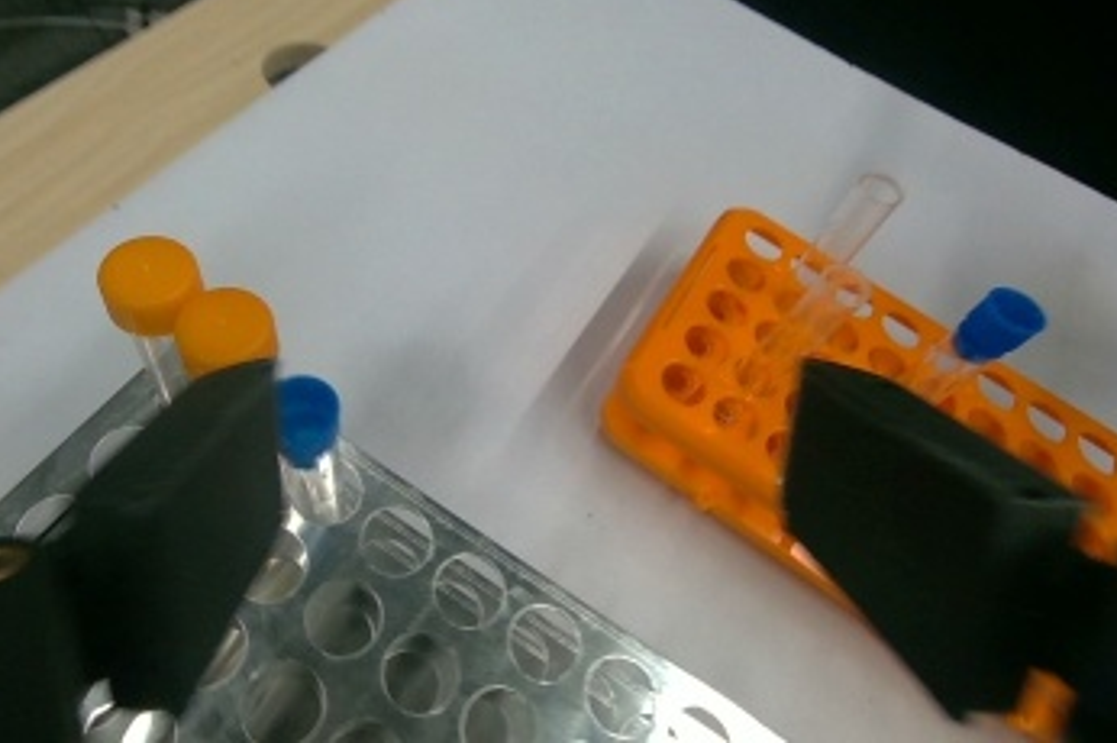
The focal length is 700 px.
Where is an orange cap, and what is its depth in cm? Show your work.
Pixel: (150, 272)
Endpoints: (117, 321), (175, 243)
Size in pixels = sqrt((175 - 117)**2 + (321 - 243)**2) = 97 px
True size ~ 2.1 cm
Distance = focal length * true size / size in pixels = 700 * 2.1 / 97 = 15.2 cm
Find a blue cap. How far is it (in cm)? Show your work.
Pixel: (1005, 318)
Endpoints: (979, 303), (1012, 347)
Size in pixels = sqrt((1012 - 979)**2 + (347 - 303)**2) = 55 px
True size ~ 1.5 cm
Distance = focal length * true size / size in pixels = 700 * 1.5 / 55 = 19.1 cm
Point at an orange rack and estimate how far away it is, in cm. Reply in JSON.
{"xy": [715, 457], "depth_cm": 25.2}
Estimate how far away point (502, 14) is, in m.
0.429
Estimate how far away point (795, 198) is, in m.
0.397
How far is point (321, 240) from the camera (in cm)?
32.0
